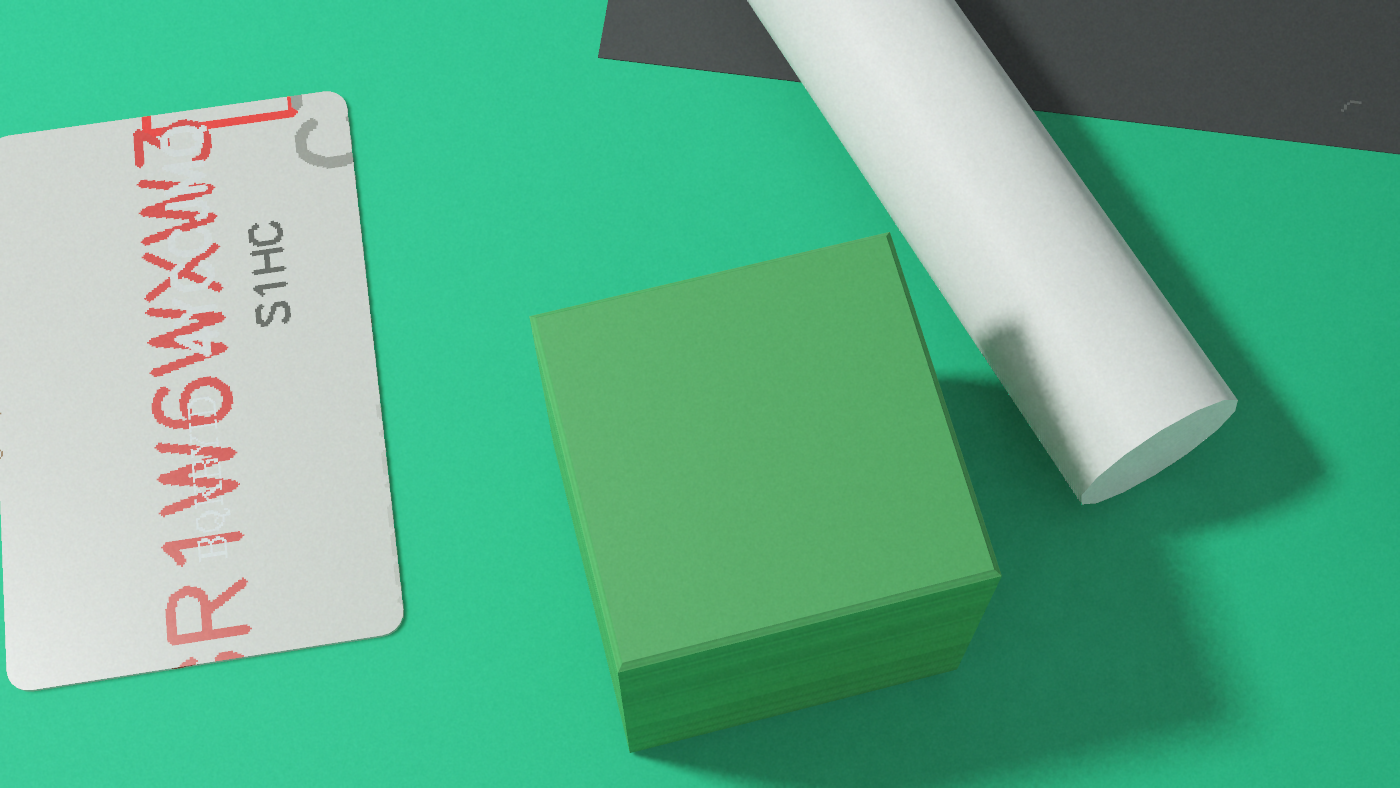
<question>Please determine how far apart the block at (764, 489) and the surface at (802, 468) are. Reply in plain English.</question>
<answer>Close to 0.005 metres.</answer>
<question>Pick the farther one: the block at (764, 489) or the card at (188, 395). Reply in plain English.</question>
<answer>The card.</answer>
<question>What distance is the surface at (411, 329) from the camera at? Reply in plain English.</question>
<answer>0.297 metres.</answer>
